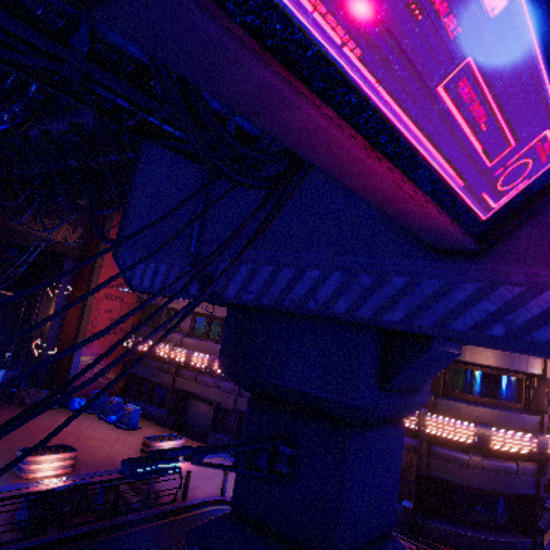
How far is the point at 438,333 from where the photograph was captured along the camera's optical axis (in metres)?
6.29

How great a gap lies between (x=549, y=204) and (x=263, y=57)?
425cm

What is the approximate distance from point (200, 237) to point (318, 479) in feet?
13.6

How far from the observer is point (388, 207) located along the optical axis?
4186 millimetres

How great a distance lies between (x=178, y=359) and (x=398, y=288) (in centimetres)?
2477

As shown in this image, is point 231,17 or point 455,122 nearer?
point 231,17

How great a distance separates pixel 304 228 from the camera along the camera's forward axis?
6855 mm

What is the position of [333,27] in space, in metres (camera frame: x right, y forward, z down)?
(0.28, 2.23, -1.22)

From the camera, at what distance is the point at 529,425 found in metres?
20.8

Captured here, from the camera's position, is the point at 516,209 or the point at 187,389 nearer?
the point at 516,209

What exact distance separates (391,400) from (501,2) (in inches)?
246

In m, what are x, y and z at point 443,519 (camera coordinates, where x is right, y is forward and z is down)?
(6.64, 20.62, 9.60)

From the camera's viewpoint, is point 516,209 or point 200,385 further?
point 200,385

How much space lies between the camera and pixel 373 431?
7.94 metres

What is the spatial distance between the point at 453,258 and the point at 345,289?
5.25ft

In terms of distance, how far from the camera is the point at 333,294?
690 cm

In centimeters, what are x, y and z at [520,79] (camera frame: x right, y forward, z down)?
(172, 333, -139)

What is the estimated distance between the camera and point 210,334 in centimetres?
2959

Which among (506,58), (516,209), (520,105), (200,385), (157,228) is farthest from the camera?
(200,385)

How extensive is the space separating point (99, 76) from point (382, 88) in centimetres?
364

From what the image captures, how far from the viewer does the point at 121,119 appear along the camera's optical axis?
6130 mm

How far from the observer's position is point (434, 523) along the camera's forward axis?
20314 millimetres

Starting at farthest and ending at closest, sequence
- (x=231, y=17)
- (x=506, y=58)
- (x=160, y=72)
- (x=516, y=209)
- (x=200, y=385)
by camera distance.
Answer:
(x=200, y=385) → (x=516, y=209) → (x=160, y=72) → (x=506, y=58) → (x=231, y=17)
